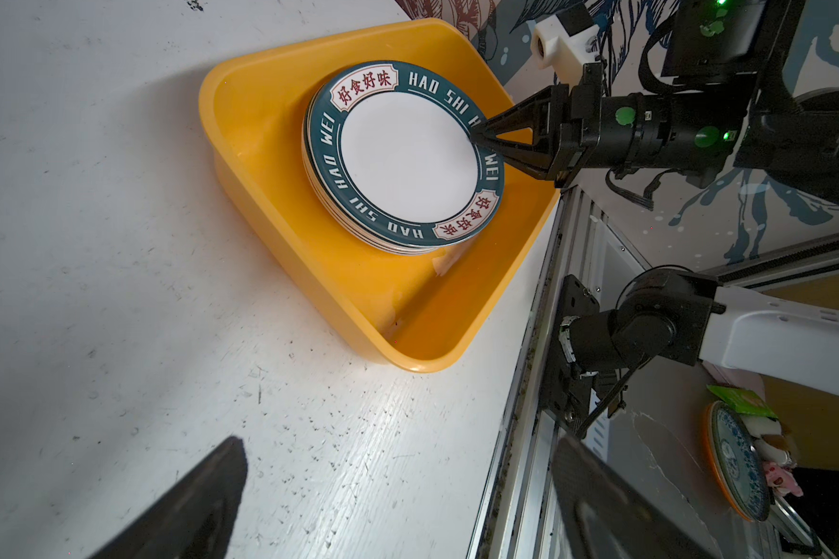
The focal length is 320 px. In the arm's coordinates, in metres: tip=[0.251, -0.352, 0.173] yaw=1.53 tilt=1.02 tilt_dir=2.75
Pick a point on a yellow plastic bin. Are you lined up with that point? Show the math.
Yellow plastic bin: pixel (260, 135)
Where the gripper would land if lowered vertically: (277, 444)
Error right in the picture ≈ -0.053 m
Error up in the picture ≈ 0.222 m
Picture right, in the arm's axes = (cos(yaw), sin(yaw)) = (cos(1.53), sin(1.53)) = (0.041, 0.999)
Picture up, in the arm's axes = (-sin(yaw), cos(yaw)) = (-0.999, 0.041)
Move = error right × picture right + error up × picture up = -0.053 × (0.041, 0.999) + 0.222 × (-0.999, 0.041) = (-0.224, -0.044) m
Goal = tip + move = (0.251, -0.352) + (-0.224, -0.044) = (0.027, -0.396) m
Length of the move = √((-0.224)² + (-0.044)²) = 0.228 m
Lined up (within 0.02 m)? 0.228 ≥ 0.02, so no
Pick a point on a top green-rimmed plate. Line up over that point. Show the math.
Top green-rimmed plate: pixel (408, 164)
Where the gripper would land if lowered vertically: (277, 444)
Error right in the picture ≈ 0.075 m
Error up in the picture ≈ 0.222 m
Picture right, in the arm's axes = (cos(yaw), sin(yaw)) = (cos(1.53), sin(1.53)) = (0.041, 0.999)
Picture up, in the arm's axes = (-sin(yaw), cos(yaw)) = (-0.999, 0.041)
Move = error right × picture right + error up × picture up = 0.075 × (0.041, 0.999) + 0.222 × (-0.999, 0.041) = (-0.219, 0.084) m
Goal = tip + move = (0.251, -0.352) + (-0.219, 0.084) = (0.032, -0.268) m
Length of the move = √((-0.219)² + 0.084²) = 0.235 m
Lined up before moving (within 0.02 m)? 0.235 ≥ 0.02, so no
